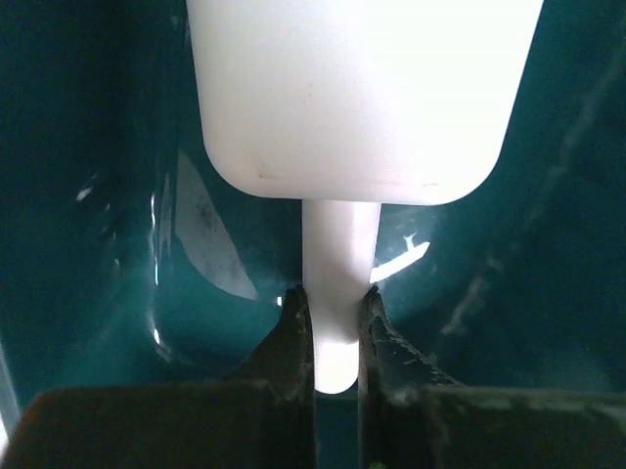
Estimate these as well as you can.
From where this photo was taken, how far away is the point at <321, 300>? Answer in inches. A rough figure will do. Around 5 in.
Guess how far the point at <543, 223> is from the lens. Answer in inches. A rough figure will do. Around 5 in.
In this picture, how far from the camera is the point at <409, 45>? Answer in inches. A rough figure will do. Around 3 in.
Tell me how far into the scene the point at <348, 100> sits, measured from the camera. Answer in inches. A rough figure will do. Around 3 in.
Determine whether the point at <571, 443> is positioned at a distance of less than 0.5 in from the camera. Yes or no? No.
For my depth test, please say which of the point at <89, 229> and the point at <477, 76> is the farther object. The point at <89, 229>.
